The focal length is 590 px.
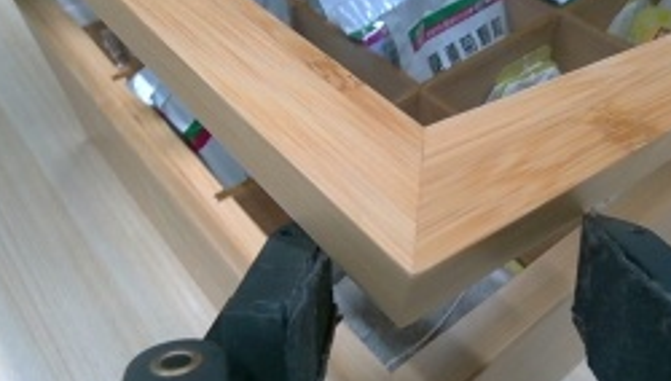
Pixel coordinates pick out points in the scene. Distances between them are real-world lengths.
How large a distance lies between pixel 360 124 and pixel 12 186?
9.27 inches

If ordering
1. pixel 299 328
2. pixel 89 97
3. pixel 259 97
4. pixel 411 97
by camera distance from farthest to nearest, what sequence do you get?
pixel 89 97 → pixel 411 97 → pixel 259 97 → pixel 299 328

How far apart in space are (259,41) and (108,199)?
0.17m

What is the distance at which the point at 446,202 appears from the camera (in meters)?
0.08

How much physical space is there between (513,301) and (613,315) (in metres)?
0.04

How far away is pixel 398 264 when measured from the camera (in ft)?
0.25

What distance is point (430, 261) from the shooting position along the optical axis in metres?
0.08

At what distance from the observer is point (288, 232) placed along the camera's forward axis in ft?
0.32

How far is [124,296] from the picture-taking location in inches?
9.12

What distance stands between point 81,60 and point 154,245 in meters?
0.08

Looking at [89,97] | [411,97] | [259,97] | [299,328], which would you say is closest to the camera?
[299,328]

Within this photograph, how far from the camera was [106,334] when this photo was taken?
8.69 inches

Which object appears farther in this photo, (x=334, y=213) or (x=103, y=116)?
(x=103, y=116)

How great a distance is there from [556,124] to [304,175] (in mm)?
48

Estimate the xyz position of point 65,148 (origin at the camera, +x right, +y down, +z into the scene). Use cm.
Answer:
(-12.6, -1.9, 29.3)

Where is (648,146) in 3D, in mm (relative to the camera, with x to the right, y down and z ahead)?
(58, -8, 102)

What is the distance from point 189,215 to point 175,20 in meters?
0.06

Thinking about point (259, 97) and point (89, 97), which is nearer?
point (259, 97)

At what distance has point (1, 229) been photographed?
0.26m

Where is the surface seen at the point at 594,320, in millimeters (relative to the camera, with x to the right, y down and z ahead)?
(41, 21, 88)

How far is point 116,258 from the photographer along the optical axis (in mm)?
244

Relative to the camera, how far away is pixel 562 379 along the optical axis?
0.19 m
